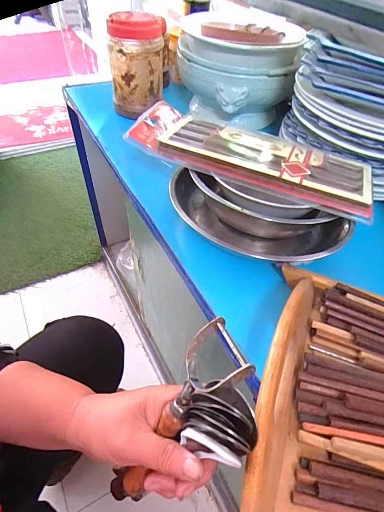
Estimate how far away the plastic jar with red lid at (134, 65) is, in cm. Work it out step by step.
Edges: (129, 11), (136, 119)
Real span ≈ 18.7 cm
Span in the image = √((136 - 129)² + (119 - 11)²) = 108 px
Focal length ≈ 300 px
Depth = focal length · real span / span in the image = 300 · 18.7 / 108 = 51.9 cm
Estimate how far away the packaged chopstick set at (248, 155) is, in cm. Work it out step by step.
Edges: (135, 122), (372, 195)
Real span ≈ 30.9 cm
Span in the image = √((372 - 135)² + (195 - 122)²) = 248 px
Depth = focal length · real span / span in the image = 300 · 30.9 / 248 = 37.4 cm
